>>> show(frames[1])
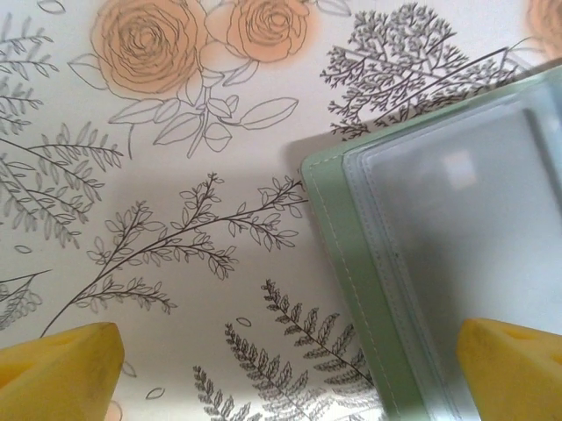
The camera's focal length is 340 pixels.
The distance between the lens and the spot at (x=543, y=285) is 10.5 cm.
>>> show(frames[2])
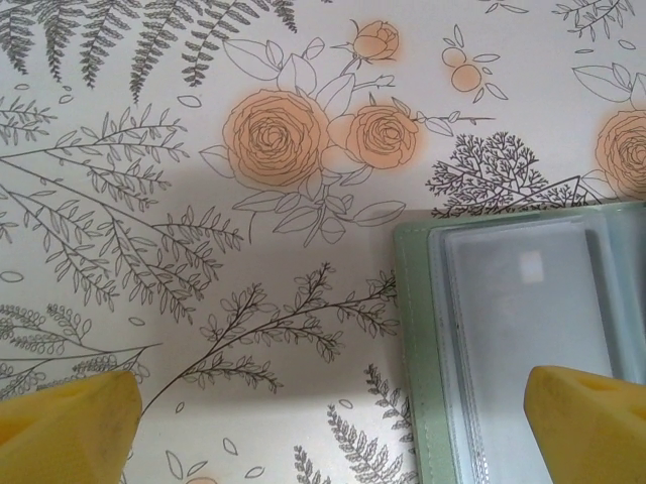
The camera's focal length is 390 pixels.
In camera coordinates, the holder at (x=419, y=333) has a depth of 13.7 cm.
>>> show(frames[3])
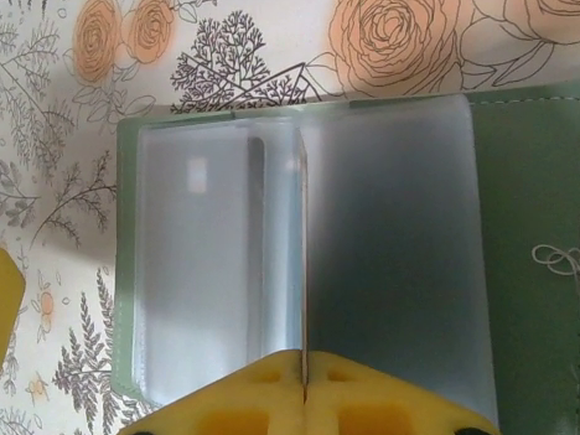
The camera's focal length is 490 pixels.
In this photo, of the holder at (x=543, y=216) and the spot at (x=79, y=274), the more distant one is the spot at (x=79, y=274).
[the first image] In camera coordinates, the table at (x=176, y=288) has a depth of 11.5 cm.
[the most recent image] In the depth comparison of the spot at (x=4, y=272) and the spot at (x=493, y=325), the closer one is the spot at (x=493, y=325).
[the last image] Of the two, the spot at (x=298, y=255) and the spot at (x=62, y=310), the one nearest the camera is the spot at (x=298, y=255).
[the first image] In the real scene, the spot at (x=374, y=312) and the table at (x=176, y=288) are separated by 6.6 cm, point to point.
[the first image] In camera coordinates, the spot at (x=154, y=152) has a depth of 11.6 cm.
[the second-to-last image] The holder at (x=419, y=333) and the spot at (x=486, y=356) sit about 2.4 cm from each other.
